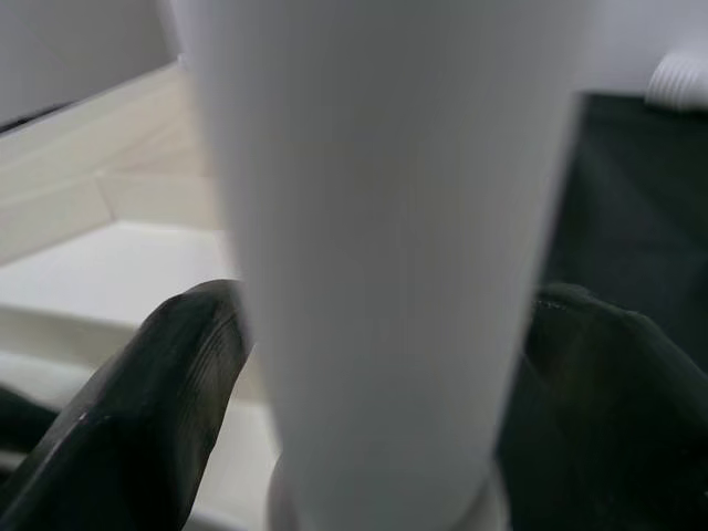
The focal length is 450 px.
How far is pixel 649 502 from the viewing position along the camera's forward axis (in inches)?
2.34

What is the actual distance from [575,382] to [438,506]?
0.030 m

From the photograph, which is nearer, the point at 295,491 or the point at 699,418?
the point at 699,418

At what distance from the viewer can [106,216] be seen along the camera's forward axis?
0.298 m

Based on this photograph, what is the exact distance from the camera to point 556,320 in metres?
0.076

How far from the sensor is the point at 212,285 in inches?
3.28

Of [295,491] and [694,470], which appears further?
[295,491]

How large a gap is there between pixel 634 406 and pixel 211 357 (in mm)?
63

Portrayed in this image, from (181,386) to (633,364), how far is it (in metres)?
0.065

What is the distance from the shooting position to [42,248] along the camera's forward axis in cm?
28.4

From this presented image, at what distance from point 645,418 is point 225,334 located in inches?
2.52

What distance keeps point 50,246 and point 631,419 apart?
0.325 m

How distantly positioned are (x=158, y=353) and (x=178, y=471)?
0.054 ft

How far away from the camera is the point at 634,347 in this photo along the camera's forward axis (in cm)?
6.7

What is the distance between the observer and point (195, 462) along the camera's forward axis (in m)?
0.065

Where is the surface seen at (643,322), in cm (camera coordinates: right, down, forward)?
(4.6, 1.0, 7.0)

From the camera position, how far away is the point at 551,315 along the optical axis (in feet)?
0.254

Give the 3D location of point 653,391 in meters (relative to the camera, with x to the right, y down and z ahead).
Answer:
(0.042, 0.018, 0.062)

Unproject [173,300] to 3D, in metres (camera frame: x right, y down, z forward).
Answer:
(-0.031, 0.007, 0.078)

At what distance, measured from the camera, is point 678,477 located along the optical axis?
0.186 ft
